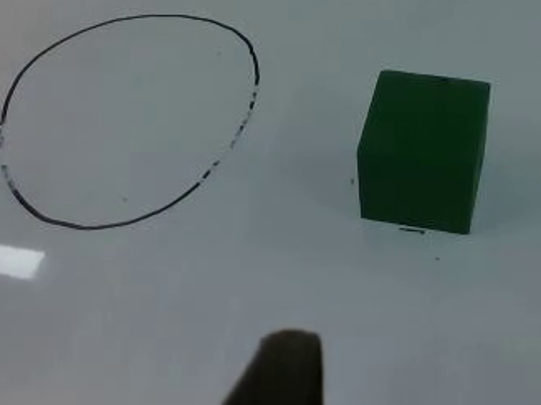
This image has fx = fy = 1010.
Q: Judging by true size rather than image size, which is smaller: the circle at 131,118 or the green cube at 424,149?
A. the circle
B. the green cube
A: B
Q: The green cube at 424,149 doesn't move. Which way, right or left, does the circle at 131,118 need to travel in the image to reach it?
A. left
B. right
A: B
